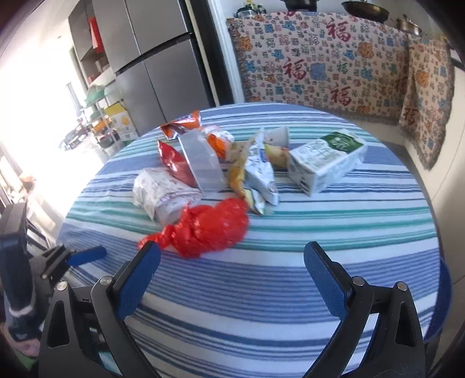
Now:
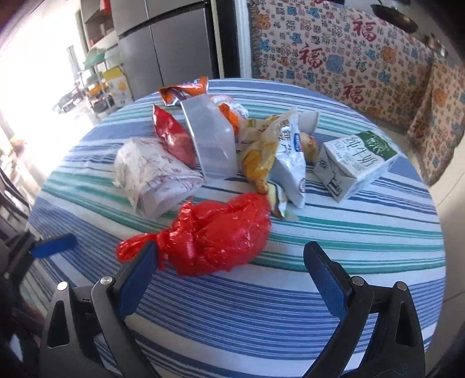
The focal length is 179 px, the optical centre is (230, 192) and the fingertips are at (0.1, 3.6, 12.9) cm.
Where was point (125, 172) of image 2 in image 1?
[142, 193]
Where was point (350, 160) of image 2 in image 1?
[312, 160]
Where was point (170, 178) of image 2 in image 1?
[176, 194]
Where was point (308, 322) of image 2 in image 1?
[287, 291]
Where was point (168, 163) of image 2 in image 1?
[174, 184]
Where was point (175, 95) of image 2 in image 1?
[174, 130]
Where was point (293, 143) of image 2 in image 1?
[260, 157]
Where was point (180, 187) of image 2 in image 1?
[185, 201]
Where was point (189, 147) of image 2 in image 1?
[188, 171]
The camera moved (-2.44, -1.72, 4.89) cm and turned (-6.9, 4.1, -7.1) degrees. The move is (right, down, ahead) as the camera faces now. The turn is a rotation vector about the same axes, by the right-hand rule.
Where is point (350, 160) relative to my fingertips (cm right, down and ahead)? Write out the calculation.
In image 1: (312, 160)
Lens distortion: too large to triangulate
Depth by eye ≈ 12.7 cm
Right of the camera ≈ 10.2 cm
Down from the camera ≈ -2.7 cm
Offset = (right, down, depth) − fingertips = (10.2, -2.7, 12.7) − (0.1, 3.6, 12.9) = (10.1, -6.3, -0.2) cm
Would closing now pinch that exact spot? no
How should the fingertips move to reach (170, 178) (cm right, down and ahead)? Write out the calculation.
In image 1: (176, 194)
Lens distortion: too large to triangulate
Depth by eye ≈ 13.3 cm
Right of the camera ≈ -4.7 cm
Down from the camera ≈ -1.0 cm
Offset = (right, down, depth) − fingertips = (-4.7, -1.0, 13.3) − (0.1, 3.6, 12.9) = (-4.8, -4.6, 0.4) cm
Would closing now pinch that exact spot? no
